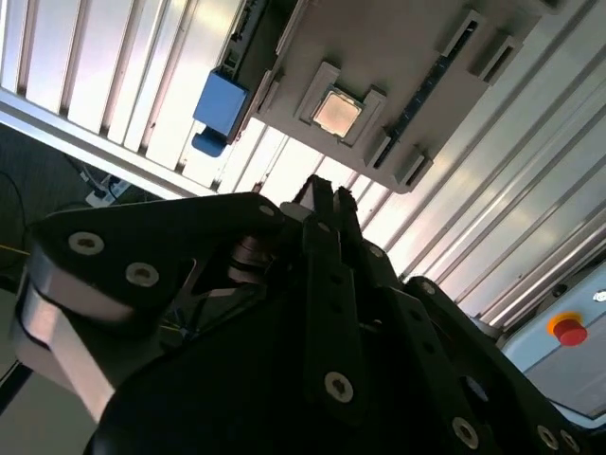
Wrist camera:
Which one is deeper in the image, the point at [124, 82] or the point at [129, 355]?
The point at [124, 82].

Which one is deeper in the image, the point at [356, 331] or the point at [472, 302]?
The point at [472, 302].

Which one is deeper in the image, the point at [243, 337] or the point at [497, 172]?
The point at [497, 172].

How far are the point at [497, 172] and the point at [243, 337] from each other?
36.6 centimetres.

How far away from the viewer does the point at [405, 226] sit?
40.9 centimetres.

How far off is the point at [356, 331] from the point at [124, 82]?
34.9 centimetres.

